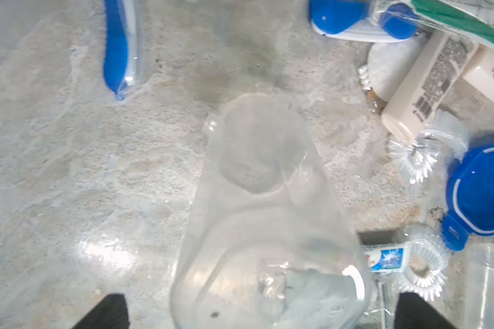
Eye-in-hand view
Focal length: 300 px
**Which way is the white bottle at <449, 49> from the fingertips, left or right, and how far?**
0.159 metres right

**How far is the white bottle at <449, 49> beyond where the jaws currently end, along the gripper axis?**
0.188 metres

